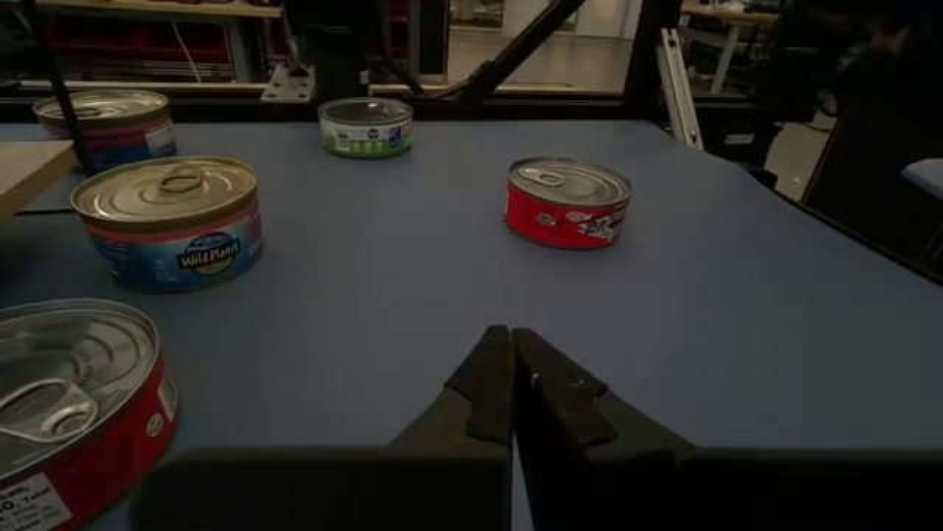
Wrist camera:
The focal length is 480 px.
Question: is the tin @ (568,193) more than 100 mm across
Answer: No.

Question: In this photo, with respect to the tin @ (568,193), does the pull-tab lid @ (165,189) appear left or right?
Answer: Left.

